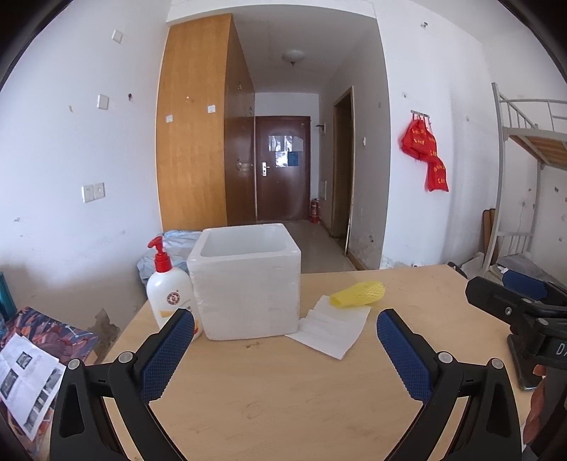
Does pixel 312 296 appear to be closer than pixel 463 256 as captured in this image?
Yes

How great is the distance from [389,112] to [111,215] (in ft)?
6.619

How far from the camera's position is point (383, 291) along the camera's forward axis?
431mm

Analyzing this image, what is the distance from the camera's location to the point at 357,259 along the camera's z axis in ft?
7.280

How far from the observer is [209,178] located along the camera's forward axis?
59.92 inches

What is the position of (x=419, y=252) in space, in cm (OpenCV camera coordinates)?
(121.3, 5.3, 170.7)

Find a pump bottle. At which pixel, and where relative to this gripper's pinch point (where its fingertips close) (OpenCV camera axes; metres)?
(170, 291), offset (-0.175, 0.033, 0.166)

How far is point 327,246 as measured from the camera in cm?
287.2

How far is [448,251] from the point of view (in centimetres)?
172.6

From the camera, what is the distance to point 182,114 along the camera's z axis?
1.317m

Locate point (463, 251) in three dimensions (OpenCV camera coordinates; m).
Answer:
(1.895, 0.051, 1.738)

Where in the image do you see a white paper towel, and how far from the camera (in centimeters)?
(331,328), 37.8 centimeters

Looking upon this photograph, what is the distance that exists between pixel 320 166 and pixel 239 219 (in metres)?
2.131

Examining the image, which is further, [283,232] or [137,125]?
[137,125]

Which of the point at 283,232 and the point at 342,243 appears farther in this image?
the point at 342,243

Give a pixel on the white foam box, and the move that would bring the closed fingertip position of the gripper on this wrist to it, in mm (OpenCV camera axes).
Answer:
[245, 283], offset (-59, 20, 188)

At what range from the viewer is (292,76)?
2580 millimetres

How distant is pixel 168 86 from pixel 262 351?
6.287ft

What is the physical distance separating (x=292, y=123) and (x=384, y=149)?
260.6 centimetres

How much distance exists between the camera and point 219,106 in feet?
4.359
